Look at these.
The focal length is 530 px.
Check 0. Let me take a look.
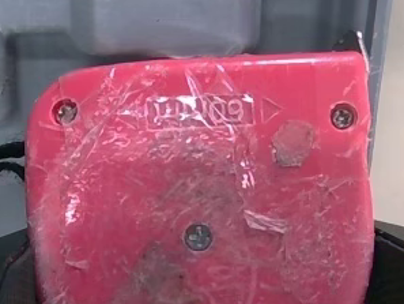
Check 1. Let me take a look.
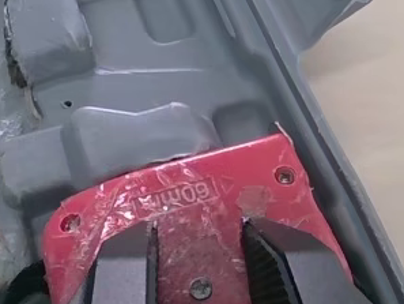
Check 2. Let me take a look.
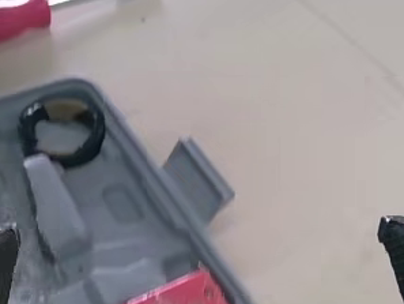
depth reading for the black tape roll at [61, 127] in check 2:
28.5cm
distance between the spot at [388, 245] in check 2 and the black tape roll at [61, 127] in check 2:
21.5cm
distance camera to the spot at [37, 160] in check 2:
25.8cm
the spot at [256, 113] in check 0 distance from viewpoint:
8.9cm
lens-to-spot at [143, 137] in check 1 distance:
12.6cm
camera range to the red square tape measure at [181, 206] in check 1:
11.2cm
